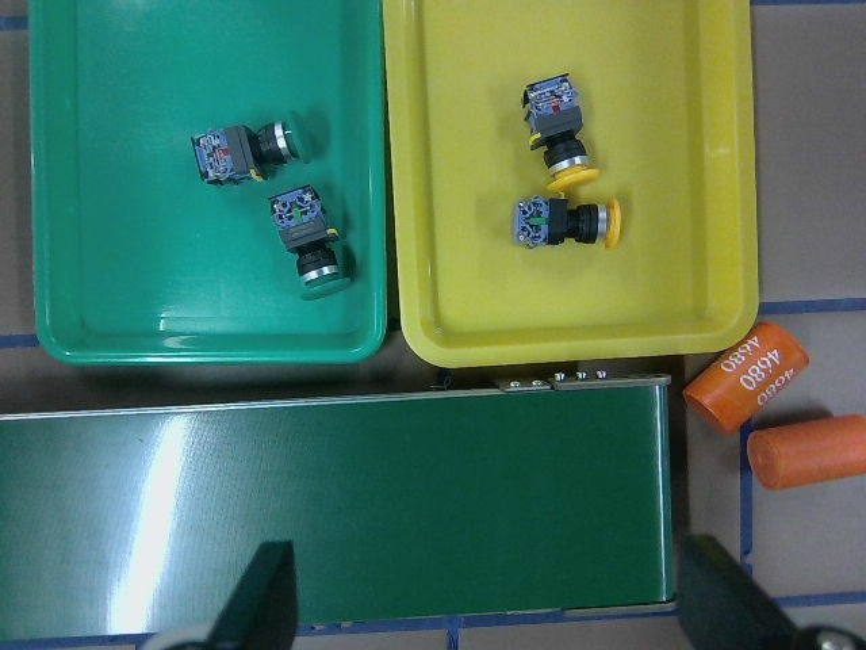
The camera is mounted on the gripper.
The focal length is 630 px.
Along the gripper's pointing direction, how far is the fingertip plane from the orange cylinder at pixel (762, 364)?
Roughly 313 millimeters.

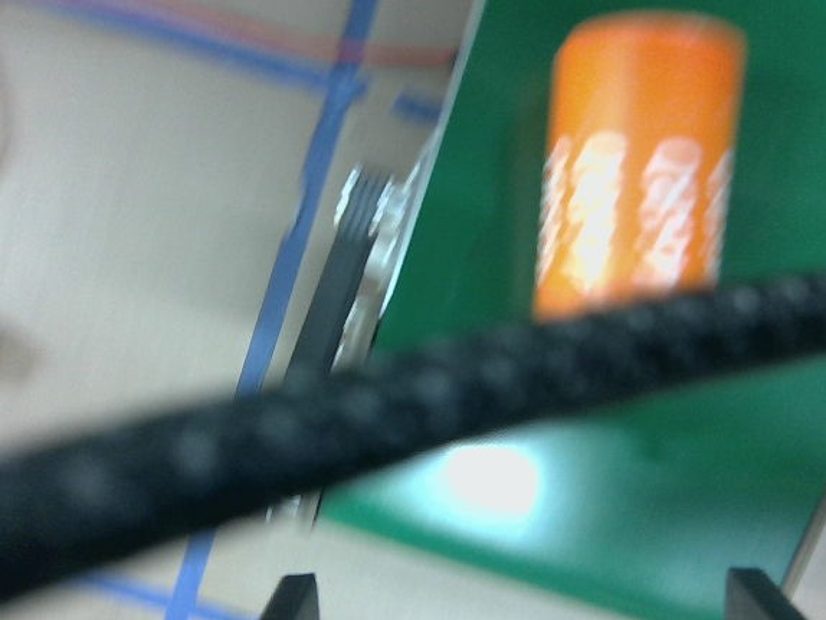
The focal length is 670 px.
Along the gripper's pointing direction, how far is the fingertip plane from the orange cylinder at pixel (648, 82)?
Roughly 26 millimeters.

